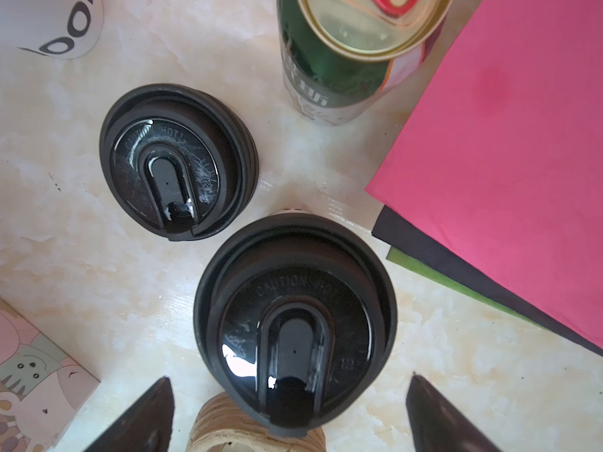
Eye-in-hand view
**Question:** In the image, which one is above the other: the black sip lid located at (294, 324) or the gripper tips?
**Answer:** the black sip lid located at (294, 324)

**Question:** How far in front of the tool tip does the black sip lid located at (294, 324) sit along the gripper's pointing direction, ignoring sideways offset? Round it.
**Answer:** ~0.02 metres

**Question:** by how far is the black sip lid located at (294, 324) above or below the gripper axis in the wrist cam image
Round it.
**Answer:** up: 0.01 metres

